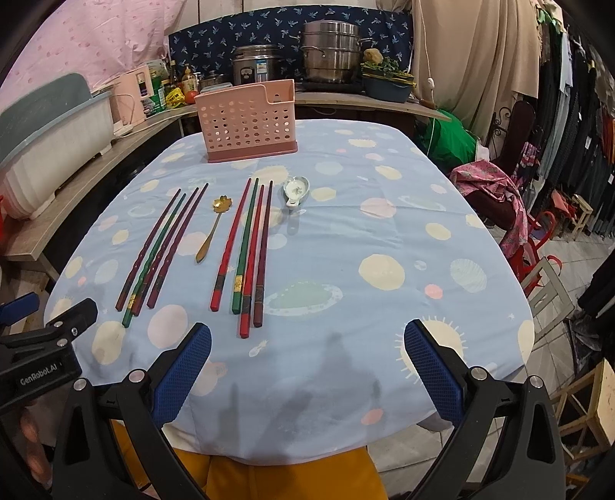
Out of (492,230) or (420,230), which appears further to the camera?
(492,230)

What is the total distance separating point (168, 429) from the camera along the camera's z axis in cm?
12.8

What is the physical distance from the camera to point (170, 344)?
0.180 metres

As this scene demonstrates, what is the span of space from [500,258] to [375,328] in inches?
8.28

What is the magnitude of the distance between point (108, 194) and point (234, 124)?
61.6cm

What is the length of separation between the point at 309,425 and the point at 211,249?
0.688 feet

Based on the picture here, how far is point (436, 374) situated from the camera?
0.076 metres

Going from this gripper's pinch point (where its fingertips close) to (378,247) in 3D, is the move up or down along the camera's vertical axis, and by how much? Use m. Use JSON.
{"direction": "up", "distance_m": 0.048}

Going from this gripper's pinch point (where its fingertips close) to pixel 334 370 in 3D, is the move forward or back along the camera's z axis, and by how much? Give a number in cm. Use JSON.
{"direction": "forward", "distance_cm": 3.9}

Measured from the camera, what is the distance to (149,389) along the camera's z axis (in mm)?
60

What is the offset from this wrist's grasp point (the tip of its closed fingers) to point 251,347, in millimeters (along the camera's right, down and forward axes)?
(-48, 36, 52)

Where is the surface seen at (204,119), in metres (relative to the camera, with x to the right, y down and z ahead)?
(-0.197, -0.263, 0.363)

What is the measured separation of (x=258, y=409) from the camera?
14.8 cm

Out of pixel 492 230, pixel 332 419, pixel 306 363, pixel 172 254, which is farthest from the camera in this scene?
pixel 492 230

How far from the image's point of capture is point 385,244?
258 millimetres

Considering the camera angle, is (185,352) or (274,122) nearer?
(185,352)

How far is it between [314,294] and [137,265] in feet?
0.731

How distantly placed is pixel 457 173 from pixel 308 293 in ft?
3.423

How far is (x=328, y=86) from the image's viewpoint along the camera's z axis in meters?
0.855

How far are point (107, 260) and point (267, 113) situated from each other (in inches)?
14.20

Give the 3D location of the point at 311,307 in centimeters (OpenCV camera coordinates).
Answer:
(0.2, 4.3, 20.8)

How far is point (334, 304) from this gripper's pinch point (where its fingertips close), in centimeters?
8.3

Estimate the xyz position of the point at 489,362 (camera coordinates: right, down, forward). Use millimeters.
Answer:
(164, 95, 155)

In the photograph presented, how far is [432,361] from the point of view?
0.081 metres

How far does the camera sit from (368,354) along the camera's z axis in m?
0.176

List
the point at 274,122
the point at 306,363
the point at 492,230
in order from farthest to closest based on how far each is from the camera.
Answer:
the point at 492,230 > the point at 274,122 > the point at 306,363

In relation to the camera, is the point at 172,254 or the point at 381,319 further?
the point at 172,254
